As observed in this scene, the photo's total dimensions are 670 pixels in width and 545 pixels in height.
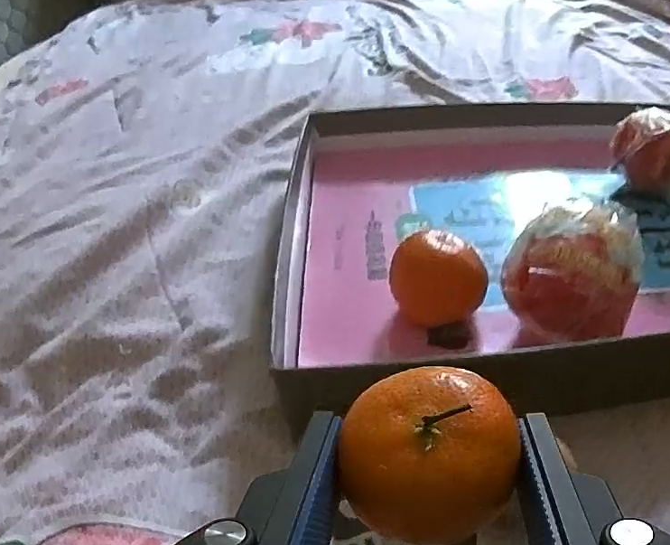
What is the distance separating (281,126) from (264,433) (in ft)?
0.858

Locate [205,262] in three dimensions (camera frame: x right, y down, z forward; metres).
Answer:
(-0.067, -0.005, 0.283)

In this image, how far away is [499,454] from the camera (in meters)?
0.099

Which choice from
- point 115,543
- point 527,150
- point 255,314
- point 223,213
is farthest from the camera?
point 527,150

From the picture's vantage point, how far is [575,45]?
1.737 ft

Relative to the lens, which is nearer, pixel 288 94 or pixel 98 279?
pixel 98 279

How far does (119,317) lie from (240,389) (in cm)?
7.7

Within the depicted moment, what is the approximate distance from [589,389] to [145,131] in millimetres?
377

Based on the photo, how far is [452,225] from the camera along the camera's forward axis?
0.289 meters

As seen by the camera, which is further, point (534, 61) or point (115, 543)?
point (534, 61)

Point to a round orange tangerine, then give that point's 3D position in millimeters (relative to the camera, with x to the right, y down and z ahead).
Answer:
(431,455), at (17, 34, 98)

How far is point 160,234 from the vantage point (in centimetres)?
30.2

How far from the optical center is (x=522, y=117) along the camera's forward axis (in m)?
0.355

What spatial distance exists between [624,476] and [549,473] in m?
0.100

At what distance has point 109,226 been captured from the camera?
0.310m

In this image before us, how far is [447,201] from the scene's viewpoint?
308 millimetres

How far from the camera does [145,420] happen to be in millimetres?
210

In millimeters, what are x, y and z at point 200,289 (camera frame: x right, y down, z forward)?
(-66, 8, 267)
